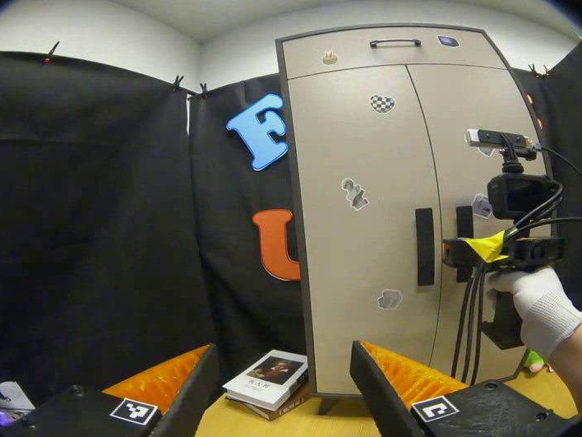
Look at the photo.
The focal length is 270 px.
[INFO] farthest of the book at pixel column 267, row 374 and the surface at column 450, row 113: the book at pixel column 267, row 374
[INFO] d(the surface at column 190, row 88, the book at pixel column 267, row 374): 138.5 cm
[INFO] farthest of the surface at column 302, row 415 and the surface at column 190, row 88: the surface at column 190, row 88
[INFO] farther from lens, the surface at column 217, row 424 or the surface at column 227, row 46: the surface at column 227, row 46
